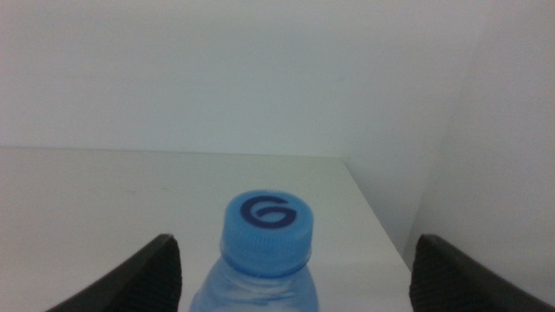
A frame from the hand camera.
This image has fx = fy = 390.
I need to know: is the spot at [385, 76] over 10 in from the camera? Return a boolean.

True

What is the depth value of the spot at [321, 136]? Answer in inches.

22

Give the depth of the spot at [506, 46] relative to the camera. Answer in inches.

19

